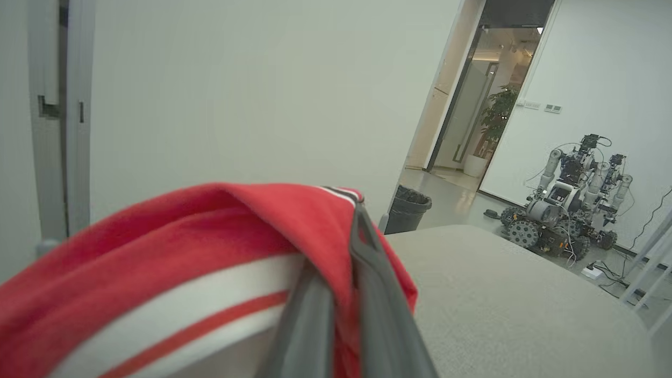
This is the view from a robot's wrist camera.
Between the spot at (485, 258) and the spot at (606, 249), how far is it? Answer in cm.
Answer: 276.2 centimeters.
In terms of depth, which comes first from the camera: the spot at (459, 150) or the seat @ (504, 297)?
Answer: The seat @ (504, 297).
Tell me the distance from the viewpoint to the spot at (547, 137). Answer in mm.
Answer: 2886 millimeters.
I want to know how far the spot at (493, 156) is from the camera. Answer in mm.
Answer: 3331 millimeters.
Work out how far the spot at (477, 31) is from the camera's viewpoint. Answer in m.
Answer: 3.525 meters.
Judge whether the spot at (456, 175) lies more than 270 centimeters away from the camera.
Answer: Yep.
